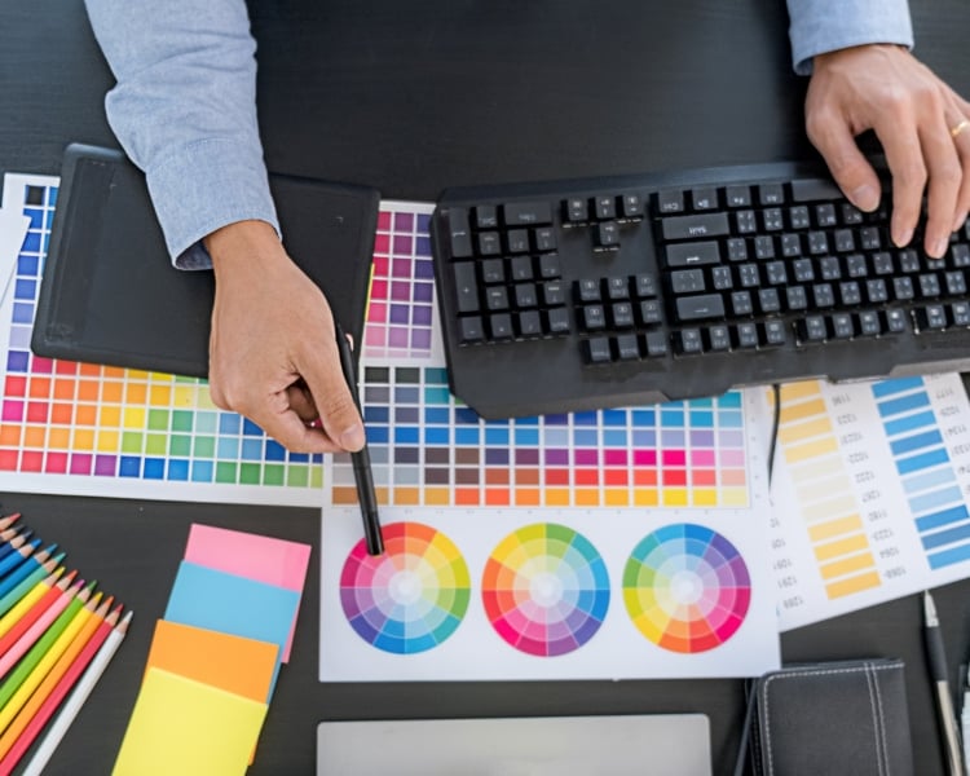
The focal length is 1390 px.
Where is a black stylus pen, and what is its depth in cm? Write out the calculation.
Pixel: (360, 455)
Edge pixels: (339, 323), (375, 554)
Apparent span = √((375 − 339)² + (554 − 323)²) = 234 px
True span ≈ 14.9 cm
Depth = focal length × true span / apparent span = 1390 × 14.9 / 234 = 88.5 cm
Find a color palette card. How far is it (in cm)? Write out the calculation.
Pixel: (538, 524)
Edge pixels: (336, 458), (775, 617)
Apparent span = √((775 − 336)² + (617 − 458)²) = 467 px
True span ≈ 30.9 cm
Depth = focal length × true span / apparent span = 1390 × 30.9 / 467 = 92.0 cm
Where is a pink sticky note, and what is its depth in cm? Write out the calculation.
Pixel: (251, 559)
Edge pixels: (189, 532), (303, 582)
Apparent span = √((303 − 189)² + (582 − 532)²) = 124 px
True span ≈ 8.0 cm
Depth = focal length × true span / apparent span = 1390 × 8.0 / 124 = 89.7 cm
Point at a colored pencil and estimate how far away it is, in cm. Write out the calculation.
Pixel: (73, 702)
Edge pixels: (4, 774), (128, 612)
Apparent span = √((128 − 4)² + (774 − 612)²) = 204 px
True span ≈ 12.8 cm
Depth = focal length × true span / apparent span = 1390 × 12.8 / 204 = 87.2 cm
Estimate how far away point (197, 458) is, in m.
0.900
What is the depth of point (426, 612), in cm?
89.8
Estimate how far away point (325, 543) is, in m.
0.901
